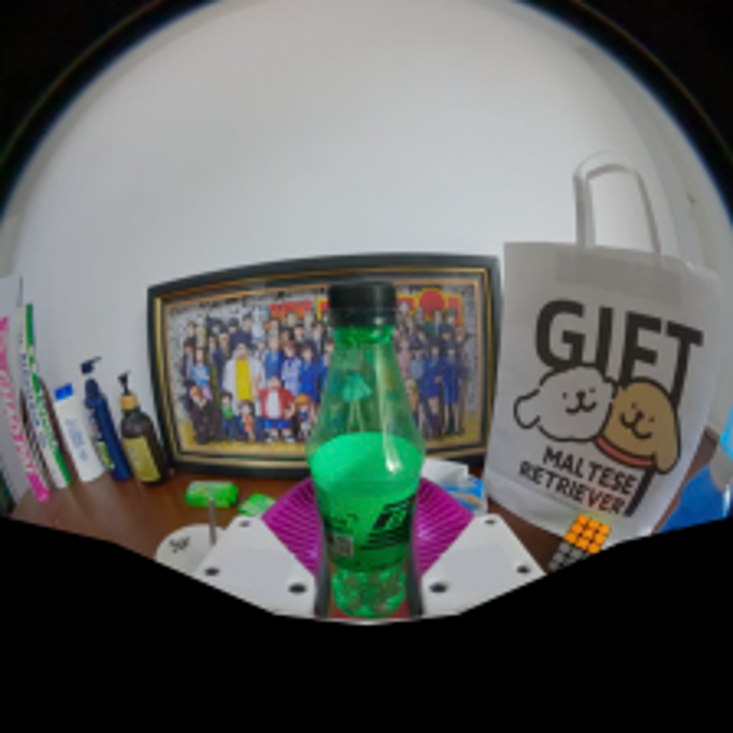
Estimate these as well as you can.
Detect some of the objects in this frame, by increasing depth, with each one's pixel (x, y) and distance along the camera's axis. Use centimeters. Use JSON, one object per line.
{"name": "white round object", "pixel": [188, 548], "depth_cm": 20.0}
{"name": "green wrapped packet", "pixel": [256, 505], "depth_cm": 35.1}
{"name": "green wrapped packet", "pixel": [201, 492], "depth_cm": 36.3}
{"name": "brown pump bottle", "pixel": [145, 456], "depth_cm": 36.4}
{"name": "framed picture", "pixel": [240, 358], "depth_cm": 43.4}

